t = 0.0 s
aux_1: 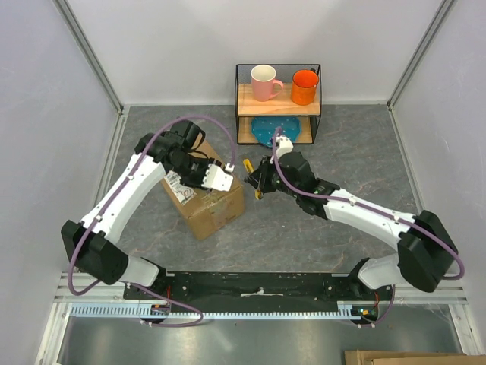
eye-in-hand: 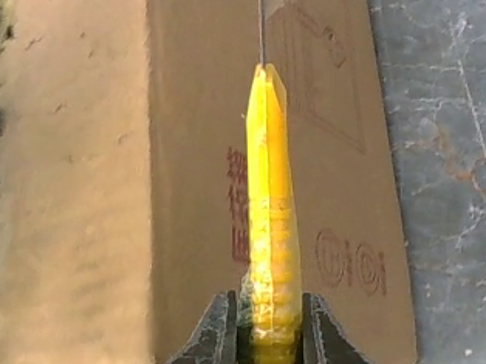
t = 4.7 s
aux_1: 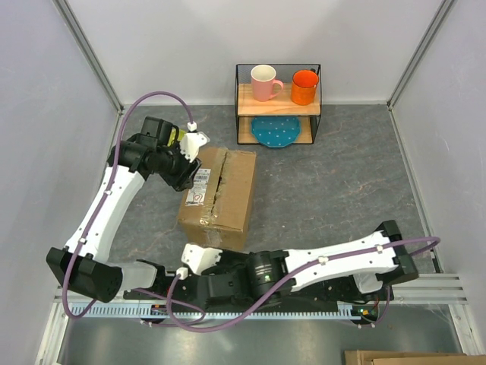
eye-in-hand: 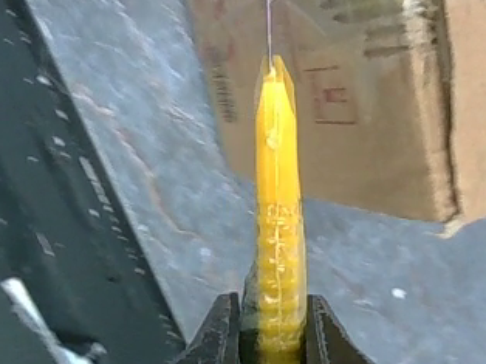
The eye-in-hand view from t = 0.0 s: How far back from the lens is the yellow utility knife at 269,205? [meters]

0.113 meters.

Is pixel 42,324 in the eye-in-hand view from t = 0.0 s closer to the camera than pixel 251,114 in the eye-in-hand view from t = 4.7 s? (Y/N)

Y.

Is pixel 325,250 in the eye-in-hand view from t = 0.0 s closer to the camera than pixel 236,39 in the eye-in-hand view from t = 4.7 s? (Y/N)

Y.

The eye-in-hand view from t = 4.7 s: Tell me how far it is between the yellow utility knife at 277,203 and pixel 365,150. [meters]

0.118 meters.

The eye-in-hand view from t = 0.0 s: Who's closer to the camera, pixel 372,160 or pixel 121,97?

Pixel 121,97.

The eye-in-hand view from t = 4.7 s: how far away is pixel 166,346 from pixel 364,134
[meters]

0.202 meters.

